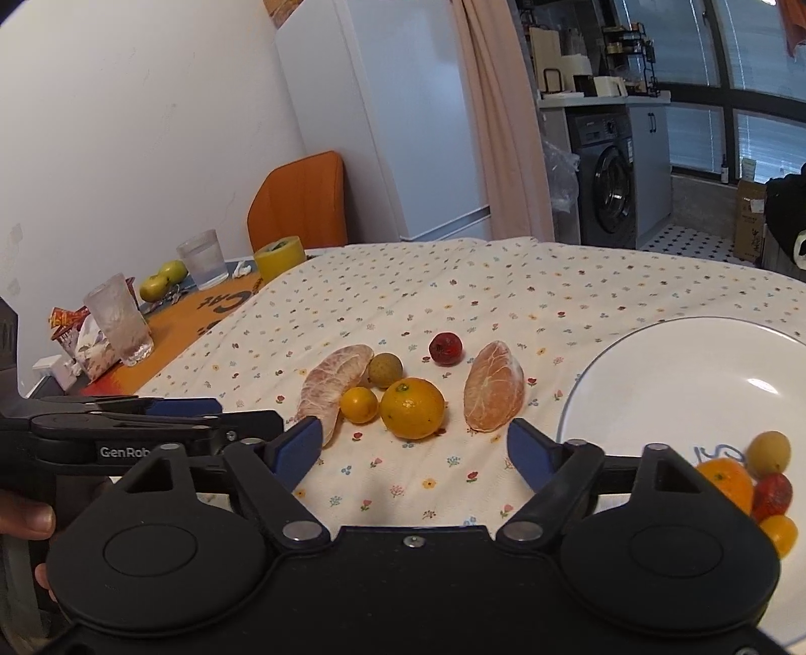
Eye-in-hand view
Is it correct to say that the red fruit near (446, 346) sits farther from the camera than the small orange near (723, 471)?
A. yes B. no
A.
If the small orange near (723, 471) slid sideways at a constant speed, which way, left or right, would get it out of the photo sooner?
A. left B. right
B.
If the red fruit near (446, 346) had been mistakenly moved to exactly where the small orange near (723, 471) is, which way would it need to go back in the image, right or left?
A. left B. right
A.
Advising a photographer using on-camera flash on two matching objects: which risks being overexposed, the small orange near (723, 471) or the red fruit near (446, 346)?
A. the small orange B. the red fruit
A.
